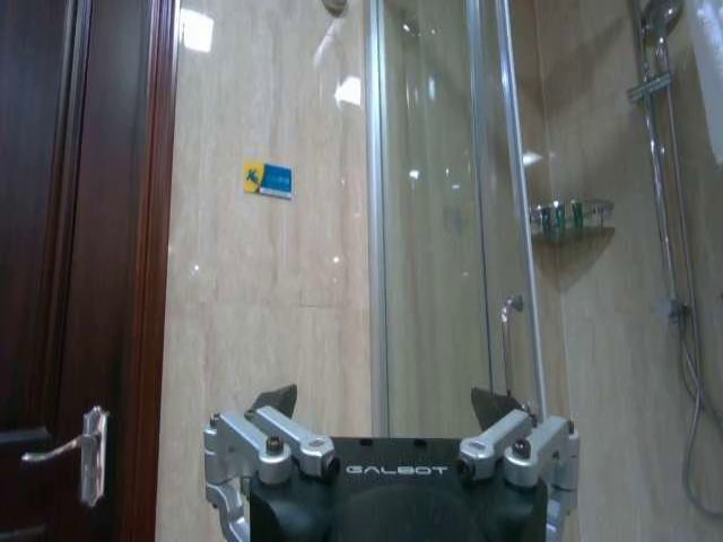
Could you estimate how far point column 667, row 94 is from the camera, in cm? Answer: 114.0 centimeters
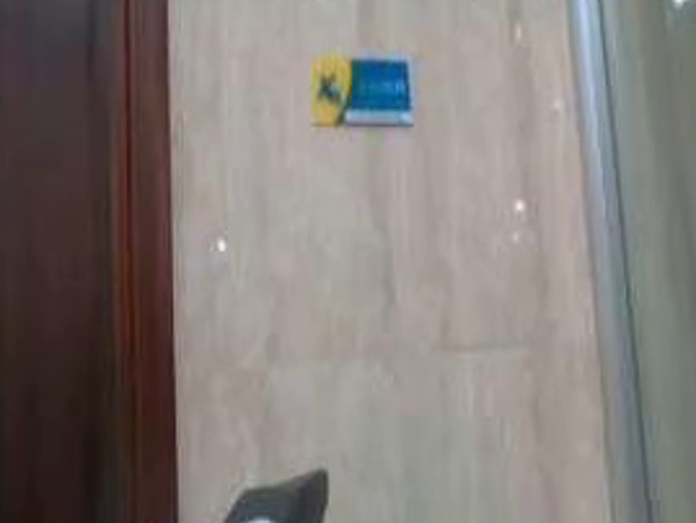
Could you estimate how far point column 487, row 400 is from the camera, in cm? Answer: 99.9 centimeters
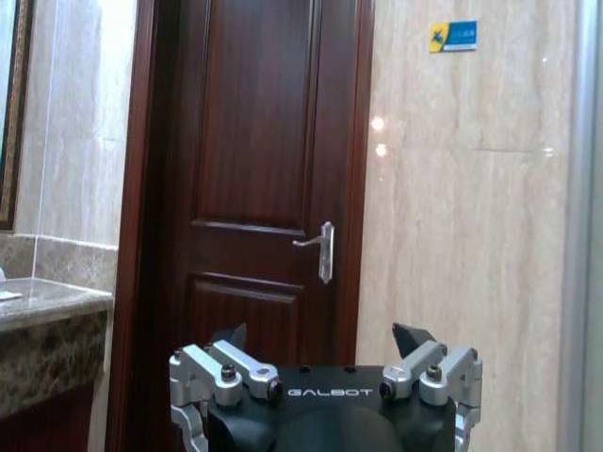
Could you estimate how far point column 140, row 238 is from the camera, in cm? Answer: 107.6 centimeters
